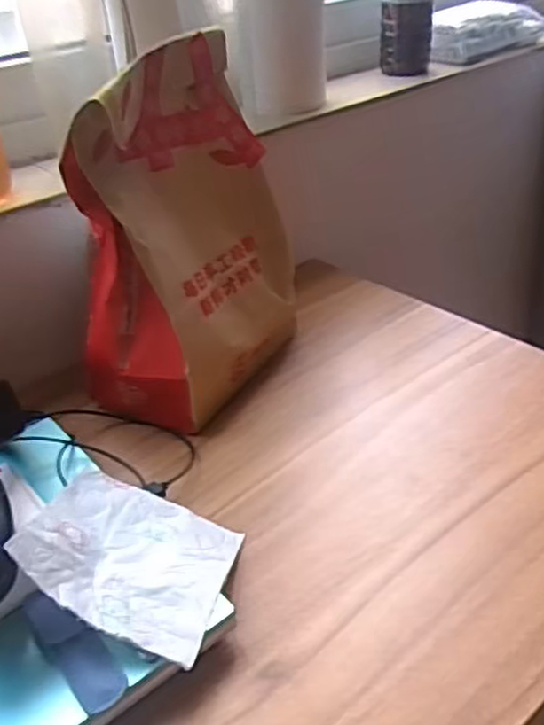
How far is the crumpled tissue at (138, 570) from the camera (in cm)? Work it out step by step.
Endpoints: (16, 529), (211, 619)
True size ≈ 12.7 cm
Size in pixels = √((211 - 16)² + (619 - 529)²) = 215 px
Focal length ≈ 710 px
Depth = focal length × true size / size in pixels = 710 × 12.7 / 215 = 41.9 cm
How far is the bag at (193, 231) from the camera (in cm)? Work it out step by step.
Endpoints: (150, 49), (200, 430)
True size ≈ 31.2 cm
Size in pixels = √((200 - 150)² + (430 - 49)²) = 384 px
Depth = focal length × true size / size in pixels = 710 × 31.2 / 384 = 57.7 cm
